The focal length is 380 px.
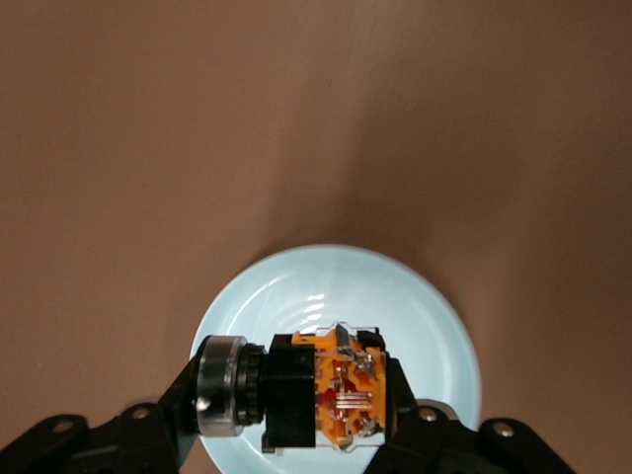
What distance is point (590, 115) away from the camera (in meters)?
0.23

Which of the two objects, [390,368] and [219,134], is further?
[219,134]

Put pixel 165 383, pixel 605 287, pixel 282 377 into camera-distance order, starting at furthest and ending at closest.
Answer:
pixel 165 383 → pixel 605 287 → pixel 282 377

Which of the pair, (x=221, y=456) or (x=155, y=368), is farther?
(x=155, y=368)

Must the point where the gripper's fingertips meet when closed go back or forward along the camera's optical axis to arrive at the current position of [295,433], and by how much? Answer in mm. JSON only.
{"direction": "back", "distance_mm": 39}

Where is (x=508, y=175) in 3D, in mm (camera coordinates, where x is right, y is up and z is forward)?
(120, 42, 242)

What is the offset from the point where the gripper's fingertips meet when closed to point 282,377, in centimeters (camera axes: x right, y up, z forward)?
(-0.1, 1.8, -4.0)

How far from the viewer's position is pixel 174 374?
27.7cm

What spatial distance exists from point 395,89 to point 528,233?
0.413 ft

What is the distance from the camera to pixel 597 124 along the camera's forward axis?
23.4 centimetres

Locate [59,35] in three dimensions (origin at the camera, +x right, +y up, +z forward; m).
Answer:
(-0.186, 0.147, 0.272)

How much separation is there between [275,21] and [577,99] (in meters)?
0.20

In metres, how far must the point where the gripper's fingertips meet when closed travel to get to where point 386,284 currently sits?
0.10

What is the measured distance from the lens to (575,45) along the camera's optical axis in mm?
233

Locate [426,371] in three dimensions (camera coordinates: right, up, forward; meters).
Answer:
(0.070, -0.085, 0.250)

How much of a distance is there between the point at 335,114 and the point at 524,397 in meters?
0.22

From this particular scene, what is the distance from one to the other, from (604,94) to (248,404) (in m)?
0.27

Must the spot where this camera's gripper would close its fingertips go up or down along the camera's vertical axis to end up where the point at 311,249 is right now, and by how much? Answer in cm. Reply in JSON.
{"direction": "up", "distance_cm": 5.7}

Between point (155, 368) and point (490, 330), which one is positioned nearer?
point (490, 330)

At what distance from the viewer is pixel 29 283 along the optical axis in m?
0.29

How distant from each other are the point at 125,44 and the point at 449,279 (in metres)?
0.28

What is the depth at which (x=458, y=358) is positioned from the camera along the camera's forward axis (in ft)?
0.79

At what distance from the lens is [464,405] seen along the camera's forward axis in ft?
0.80

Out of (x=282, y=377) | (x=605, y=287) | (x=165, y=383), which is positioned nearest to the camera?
(x=282, y=377)

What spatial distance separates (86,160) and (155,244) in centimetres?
8.0

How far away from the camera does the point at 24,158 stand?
0.28m

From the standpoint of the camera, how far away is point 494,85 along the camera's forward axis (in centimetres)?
24.0
